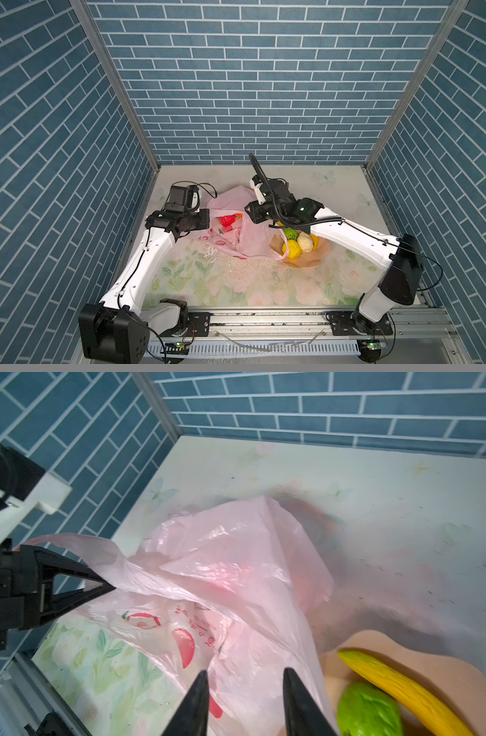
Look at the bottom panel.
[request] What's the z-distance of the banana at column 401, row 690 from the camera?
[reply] 22.6 cm
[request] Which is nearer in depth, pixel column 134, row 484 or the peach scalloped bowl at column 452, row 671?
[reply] The peach scalloped bowl at column 452, row 671
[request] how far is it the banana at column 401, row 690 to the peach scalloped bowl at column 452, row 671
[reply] 6.0 cm
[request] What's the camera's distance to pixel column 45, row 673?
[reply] 45.2 cm
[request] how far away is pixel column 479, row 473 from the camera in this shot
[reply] 36.6 cm
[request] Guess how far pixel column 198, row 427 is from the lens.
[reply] 66.3 cm
